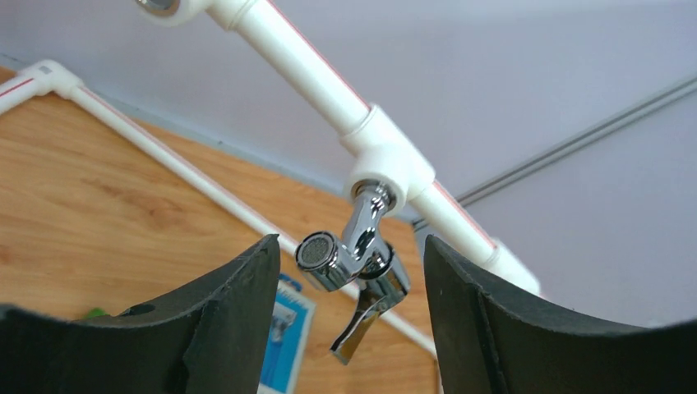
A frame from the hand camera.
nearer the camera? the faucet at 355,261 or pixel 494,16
the faucet at 355,261

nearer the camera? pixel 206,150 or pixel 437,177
pixel 206,150

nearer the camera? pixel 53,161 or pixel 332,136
pixel 53,161

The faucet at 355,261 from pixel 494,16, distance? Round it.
20 inches

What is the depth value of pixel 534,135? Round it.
32 inches

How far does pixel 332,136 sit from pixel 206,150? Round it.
9 inches

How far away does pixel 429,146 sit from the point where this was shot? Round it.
30 inches

